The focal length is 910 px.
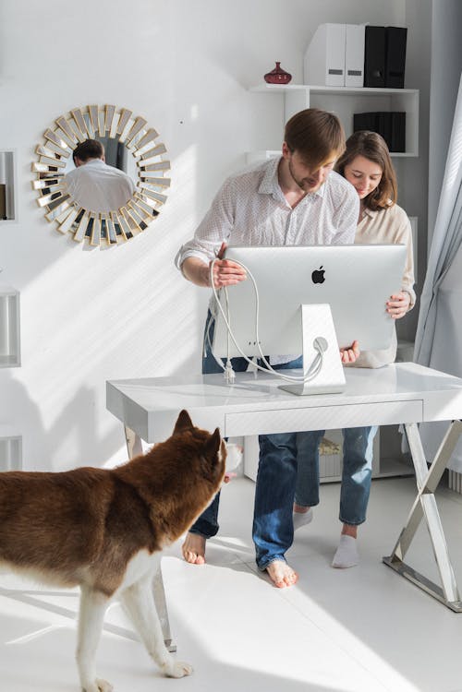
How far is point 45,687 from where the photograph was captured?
226 centimetres

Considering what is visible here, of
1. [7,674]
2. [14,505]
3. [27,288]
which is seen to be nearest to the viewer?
[14,505]

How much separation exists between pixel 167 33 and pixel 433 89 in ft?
3.73

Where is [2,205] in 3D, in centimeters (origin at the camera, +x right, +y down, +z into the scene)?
(-91, -56, 362)

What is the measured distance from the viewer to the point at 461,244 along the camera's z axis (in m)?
3.71

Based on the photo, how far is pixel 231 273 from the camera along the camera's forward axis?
2.33m

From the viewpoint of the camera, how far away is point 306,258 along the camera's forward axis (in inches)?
93.4

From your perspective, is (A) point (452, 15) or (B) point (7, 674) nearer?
(B) point (7, 674)

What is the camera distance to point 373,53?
12.9 ft

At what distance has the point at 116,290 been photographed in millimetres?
3883

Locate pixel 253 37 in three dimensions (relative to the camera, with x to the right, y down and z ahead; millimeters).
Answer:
(98, -1339, 3959)

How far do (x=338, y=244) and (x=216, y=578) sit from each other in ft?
3.90

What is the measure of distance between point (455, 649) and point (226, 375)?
972mm

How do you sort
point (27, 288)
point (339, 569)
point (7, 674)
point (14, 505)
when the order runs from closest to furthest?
point (14, 505), point (7, 674), point (339, 569), point (27, 288)

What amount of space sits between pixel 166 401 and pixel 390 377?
2.39 feet

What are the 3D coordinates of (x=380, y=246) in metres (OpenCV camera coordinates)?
(0.40, -0.27, 2.44)

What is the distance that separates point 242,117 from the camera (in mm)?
3982

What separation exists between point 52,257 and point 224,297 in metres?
1.59

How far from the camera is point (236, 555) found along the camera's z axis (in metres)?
3.18

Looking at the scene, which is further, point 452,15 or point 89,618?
point 452,15

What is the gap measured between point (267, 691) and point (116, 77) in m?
2.54

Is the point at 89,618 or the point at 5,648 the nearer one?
the point at 89,618

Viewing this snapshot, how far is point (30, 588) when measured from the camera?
9.41 ft
